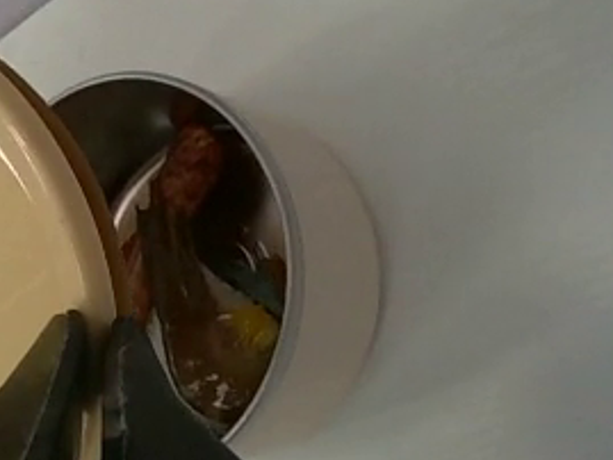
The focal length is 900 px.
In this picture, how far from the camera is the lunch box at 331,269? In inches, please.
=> 9.5in
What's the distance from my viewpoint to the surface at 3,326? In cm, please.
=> 15.1cm
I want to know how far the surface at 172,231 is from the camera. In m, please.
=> 0.274m
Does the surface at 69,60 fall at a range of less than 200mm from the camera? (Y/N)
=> N
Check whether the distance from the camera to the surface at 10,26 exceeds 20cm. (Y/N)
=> Y
